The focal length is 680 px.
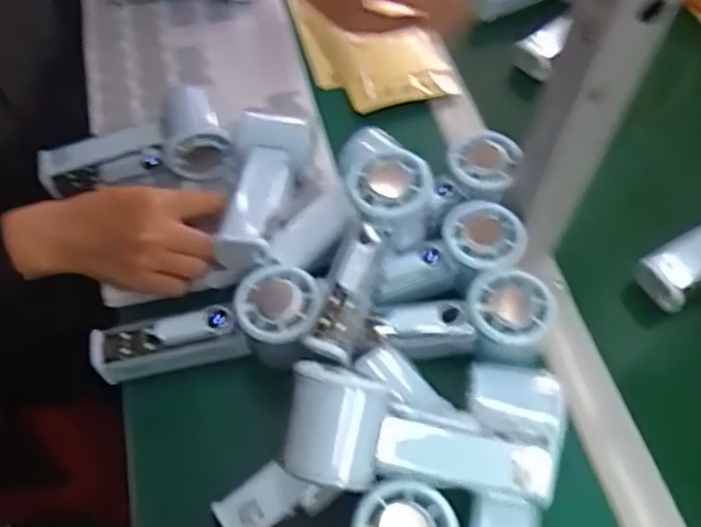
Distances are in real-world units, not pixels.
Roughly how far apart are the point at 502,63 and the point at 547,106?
317 mm

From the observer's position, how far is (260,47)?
29.83 inches

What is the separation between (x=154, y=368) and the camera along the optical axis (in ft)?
1.561

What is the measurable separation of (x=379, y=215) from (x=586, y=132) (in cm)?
14.5

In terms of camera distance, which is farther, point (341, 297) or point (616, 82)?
point (341, 297)

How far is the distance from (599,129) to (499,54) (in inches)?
13.11

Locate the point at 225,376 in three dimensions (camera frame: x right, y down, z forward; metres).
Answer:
(-0.089, 0.080, 0.496)

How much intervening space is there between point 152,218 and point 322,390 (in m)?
0.194

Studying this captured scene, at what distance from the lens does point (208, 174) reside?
1.886 ft

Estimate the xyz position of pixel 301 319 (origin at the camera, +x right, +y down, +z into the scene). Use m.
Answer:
(-0.032, 0.036, 0.452)

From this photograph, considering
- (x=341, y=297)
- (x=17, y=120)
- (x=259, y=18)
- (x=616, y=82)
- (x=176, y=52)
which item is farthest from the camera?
(x=259, y=18)

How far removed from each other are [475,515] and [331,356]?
4.89 inches

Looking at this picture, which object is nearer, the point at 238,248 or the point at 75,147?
the point at 238,248

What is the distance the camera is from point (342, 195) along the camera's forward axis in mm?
527

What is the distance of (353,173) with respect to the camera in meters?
0.470

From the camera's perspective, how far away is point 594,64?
0.386 metres

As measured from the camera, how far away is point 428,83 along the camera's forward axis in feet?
2.167

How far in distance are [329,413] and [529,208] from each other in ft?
0.773

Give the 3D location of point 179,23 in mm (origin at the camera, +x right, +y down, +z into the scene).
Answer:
(-175, -246, 685)

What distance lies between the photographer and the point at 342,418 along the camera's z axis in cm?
36.9

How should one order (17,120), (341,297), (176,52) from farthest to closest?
(176,52) > (17,120) > (341,297)

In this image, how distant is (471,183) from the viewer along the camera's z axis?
528 mm
